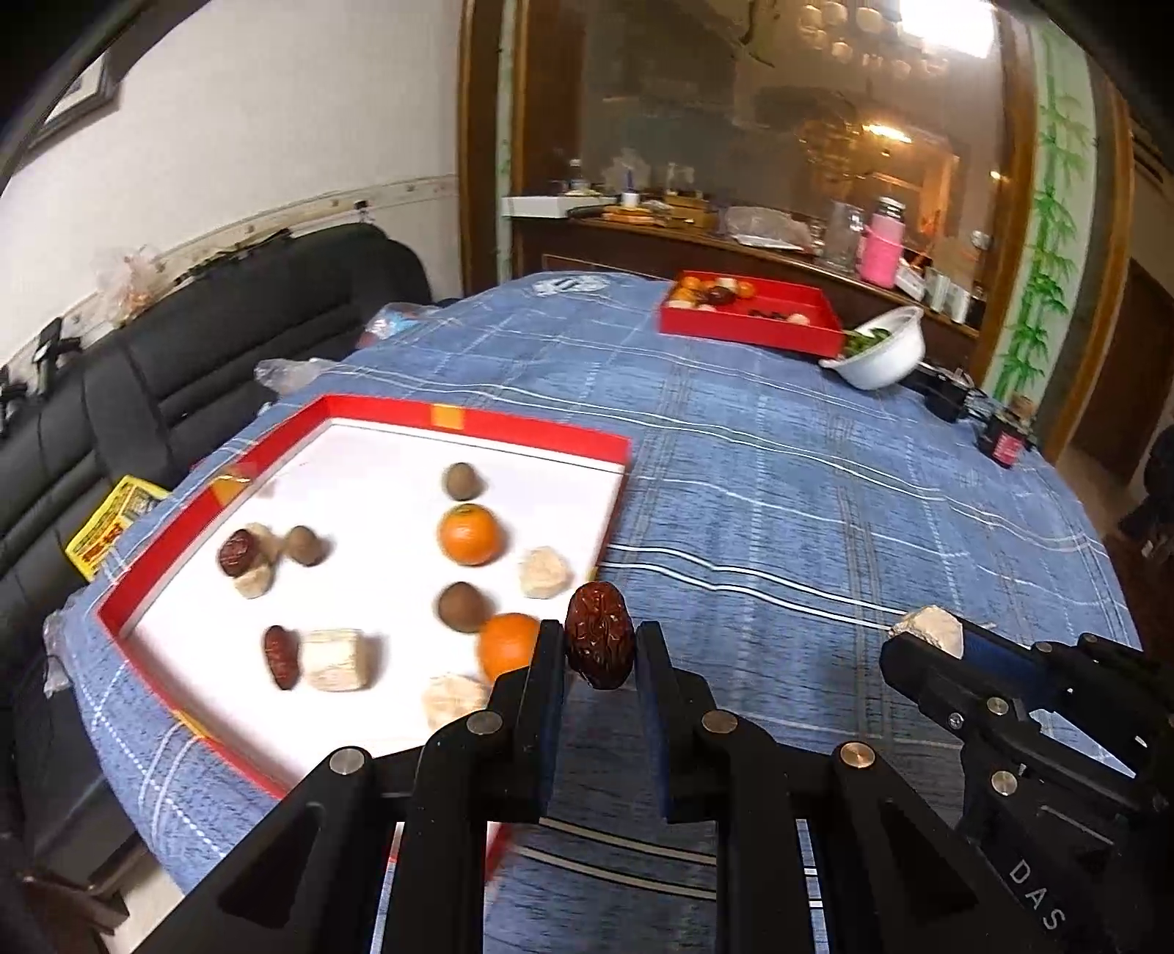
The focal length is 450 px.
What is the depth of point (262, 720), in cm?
15.2
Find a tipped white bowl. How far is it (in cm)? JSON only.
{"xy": [881, 360], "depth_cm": 39.1}
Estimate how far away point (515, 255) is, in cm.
118.2
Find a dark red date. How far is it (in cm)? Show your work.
Location: (600, 644)
Edges: (593, 581), (606, 690)
Size in the image = √((606 − 593)² + (690 − 581)²) = 110 px
True size ≈ 3.1 cm
Depth = focal length × true size ÷ size in the image = 450 × 3.1 ÷ 110 = 12.7 cm
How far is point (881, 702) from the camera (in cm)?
18.1
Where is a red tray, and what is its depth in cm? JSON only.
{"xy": [470, 423], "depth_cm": 31.3}
